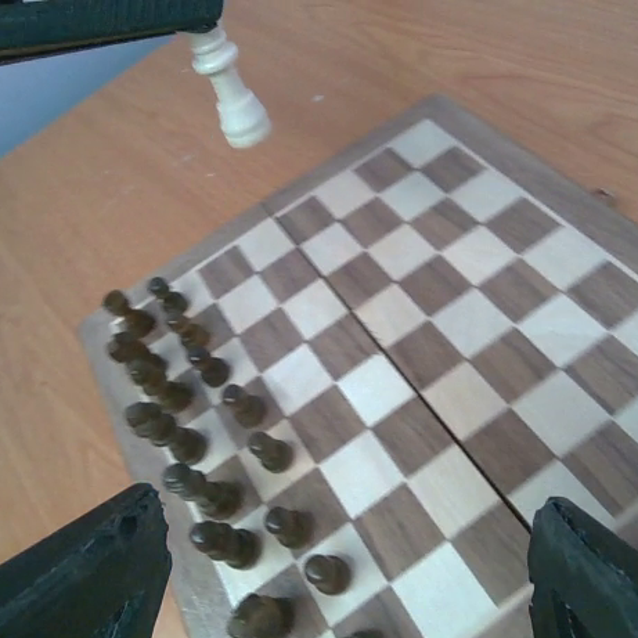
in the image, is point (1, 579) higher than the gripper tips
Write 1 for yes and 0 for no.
0.
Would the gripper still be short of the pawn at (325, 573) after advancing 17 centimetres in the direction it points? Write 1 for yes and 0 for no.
0
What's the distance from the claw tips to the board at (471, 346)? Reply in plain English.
The gap between the jaw tips and the board is about 18.2 centimetres.
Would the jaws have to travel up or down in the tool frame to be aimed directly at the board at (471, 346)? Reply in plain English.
In the gripper's frame, pointing straight at the board at (471, 346) requires the gripper to move down.
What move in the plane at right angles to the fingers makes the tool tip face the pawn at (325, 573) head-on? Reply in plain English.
Pointing the fingers straight at the pawn at (325, 573) calls for a shift of 1.0 centimetres to the left and 10.6 centimetres down.
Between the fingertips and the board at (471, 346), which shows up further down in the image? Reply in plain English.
The fingertips are further down in the image.
